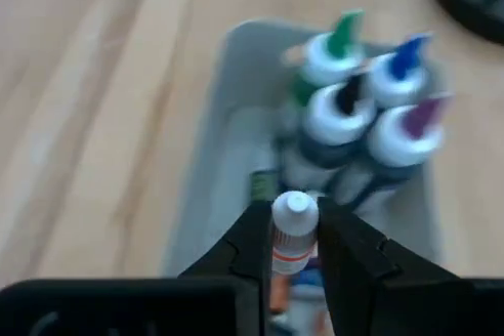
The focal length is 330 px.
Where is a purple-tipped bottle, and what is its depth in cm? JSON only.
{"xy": [404, 140], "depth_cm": 15.6}
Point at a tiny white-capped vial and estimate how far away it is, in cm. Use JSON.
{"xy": [294, 204], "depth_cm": 9.4}
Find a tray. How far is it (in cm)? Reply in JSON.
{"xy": [253, 79], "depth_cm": 24.8}
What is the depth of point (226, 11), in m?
0.33
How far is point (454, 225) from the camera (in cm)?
24.6
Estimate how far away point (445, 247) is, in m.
0.24
